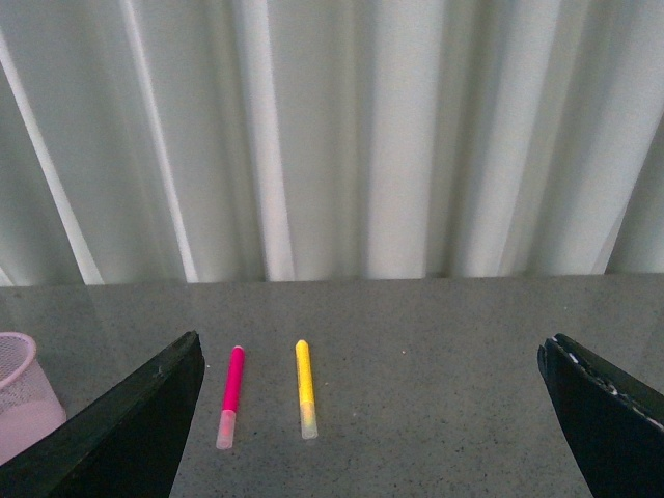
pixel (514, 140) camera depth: 0.55 m
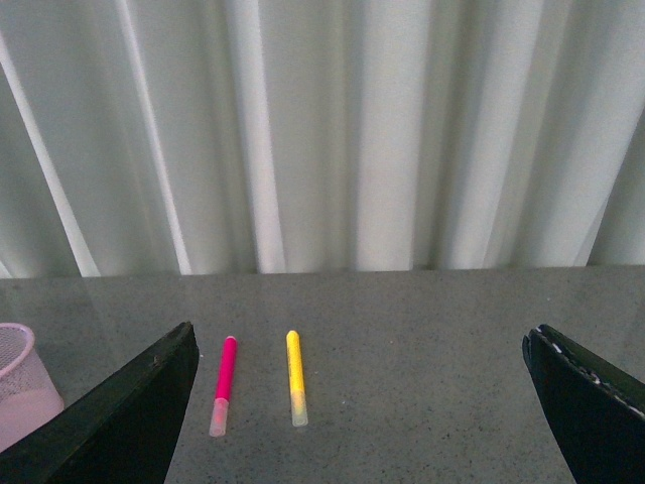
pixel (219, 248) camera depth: 0.66 m
